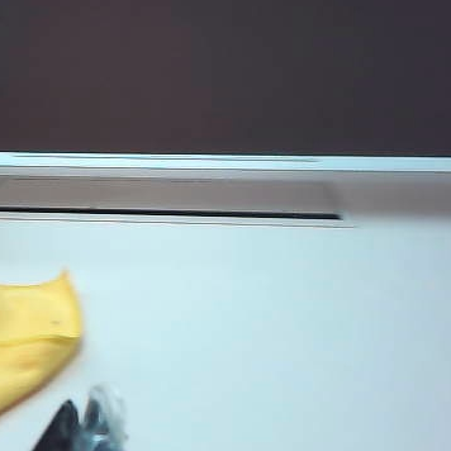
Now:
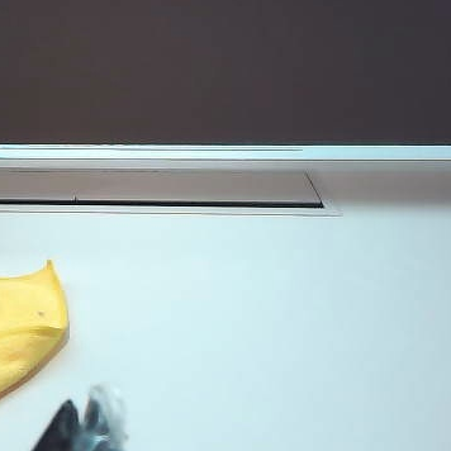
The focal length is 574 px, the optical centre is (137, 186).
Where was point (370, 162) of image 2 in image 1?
[390, 174]
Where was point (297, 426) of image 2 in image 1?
[313, 443]
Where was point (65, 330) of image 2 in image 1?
[78, 339]
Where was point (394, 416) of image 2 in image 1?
[414, 434]
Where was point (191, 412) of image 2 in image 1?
[206, 426]
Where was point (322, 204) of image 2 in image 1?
[337, 216]
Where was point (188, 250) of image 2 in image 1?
[204, 260]
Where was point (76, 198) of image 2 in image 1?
[93, 206]
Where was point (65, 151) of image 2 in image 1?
[82, 159]
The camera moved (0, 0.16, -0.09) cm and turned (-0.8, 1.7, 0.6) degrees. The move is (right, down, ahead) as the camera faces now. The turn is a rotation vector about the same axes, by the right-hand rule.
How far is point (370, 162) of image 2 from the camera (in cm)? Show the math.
Match in image 1: (390, 174)
Lens distortion: small
With the camera's turn undone = (390, 174) rotated by (0.8, -1.7, -0.6) degrees = (370, 164)
Shift in y = 164 - 162 = 2 px, too small to triangulate
Depth by eye: about 68.4 cm
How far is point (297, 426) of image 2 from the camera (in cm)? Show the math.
Match in image 1: (313, 443)
Lens distortion: small
With the camera's turn undone = (313, 443) rotated by (0.8, -1.7, -0.6) degrees = (296, 430)
Shift in y = 430 - 426 = 4 px, too small to triangulate
Depth by eye: about 31.8 cm
